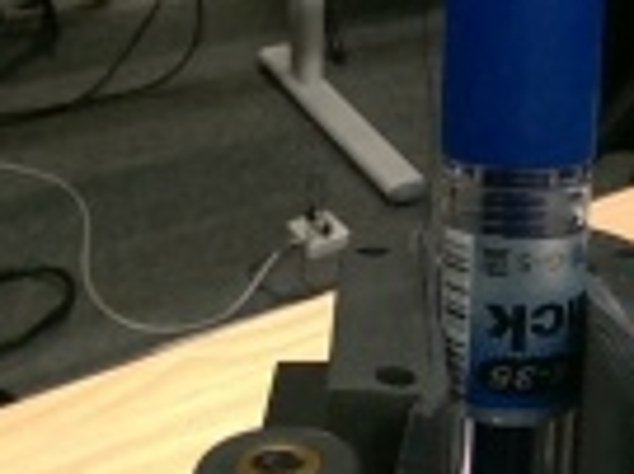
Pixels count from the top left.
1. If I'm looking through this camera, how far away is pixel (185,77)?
190.0 centimetres
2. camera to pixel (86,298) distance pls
143.0 centimetres
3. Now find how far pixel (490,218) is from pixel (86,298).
137.8 centimetres
